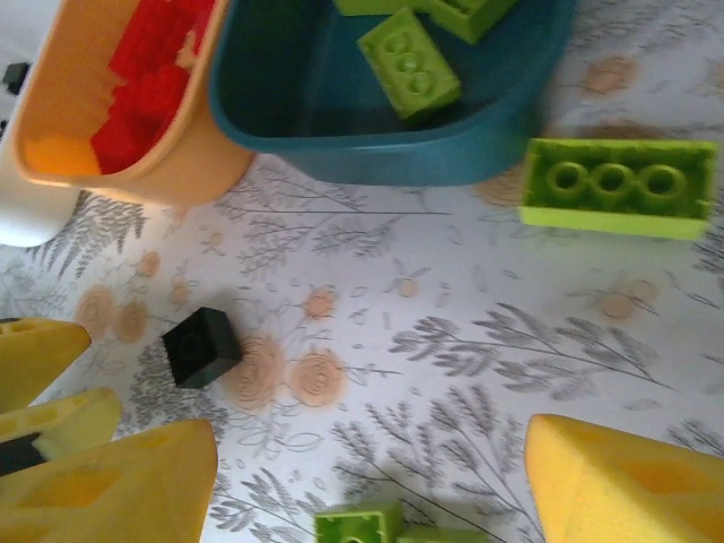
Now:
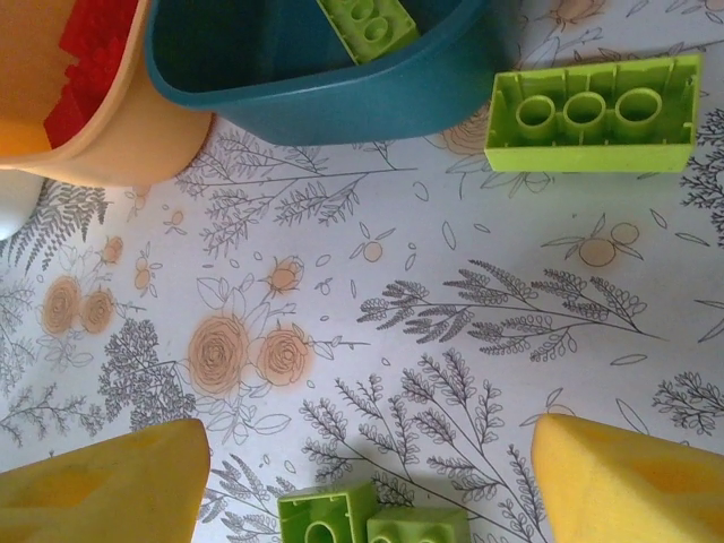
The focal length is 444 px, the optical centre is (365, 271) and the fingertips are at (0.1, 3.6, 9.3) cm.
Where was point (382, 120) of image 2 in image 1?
[428, 173]
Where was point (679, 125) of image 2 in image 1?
[693, 200]
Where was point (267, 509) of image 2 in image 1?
[296, 522]
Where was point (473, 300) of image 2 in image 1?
[500, 340]
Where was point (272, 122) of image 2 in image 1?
[323, 166]
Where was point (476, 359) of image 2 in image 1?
[501, 394]
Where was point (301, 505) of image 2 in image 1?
[335, 521]
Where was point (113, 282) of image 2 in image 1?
[148, 295]
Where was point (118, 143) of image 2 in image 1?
[168, 170]
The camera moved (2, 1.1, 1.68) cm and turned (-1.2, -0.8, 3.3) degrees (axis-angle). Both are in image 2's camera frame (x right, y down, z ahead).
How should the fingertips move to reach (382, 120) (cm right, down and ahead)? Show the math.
Match in image 1: (428, 173)
Lens distortion: small
With the camera's turn undone = (428, 173) rotated by (1.2, 0.8, -3.3) degrees = (429, 159)
Parallax in x = 429 - 382 = 47 px
Pixels from centre = 429 - 365 = 64 px
Depth = (focal length · move right - pixels from centre · move ahead) / parallax = (444 · 2 - 64 · 1.68) / 47 = (888 - 107.52) / 47 = 780.48 / 47 = 16.6 cm
Right of the camera = (x - centre x) · depth / focal length = (382 - 365) · 16.6 / 444 = 0.6 cm
Down from the camera = (y - centre y) · depth / focal length = (120 - 271) · 16.6 / 444 = -5.6 cm
Offset = (right, down, depth) - fingertips = (0.6, -5.6, 16.6) - (0.1, 3.6, 9.3) = (0.5, -9.2, 7.3) cm
Between the fingers? no
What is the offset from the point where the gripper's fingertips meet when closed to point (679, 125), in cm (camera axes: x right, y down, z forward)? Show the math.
Match in image 1: (693, 200)
Lens distortion: small
With the camera's turn undone = (693, 200) rotated by (1.2, 0.8, -3.3) degrees = (699, 170)
Parallax in y = 170 - 125 = 45 px
Pixels from centre = 170 - 271 = -101 px
Depth = (focal length · move down - pixels from centre · move ahead) / parallax = (444 · 1.1 - (-101) · 1.68) / 45 = (488.4 - (-169.68)) / 45 = 658.08 / 45 = 14.6 cm
Right of the camera ≈ 10.5 cm
Down from the camera ≈ -4.9 cm
Offset = (right, down, depth) - fingertips = (10.5, -4.9, 14.6) - (0.1, 3.6, 9.3) = (10.4, -8.5, 5.3) cm
Between the fingers? no
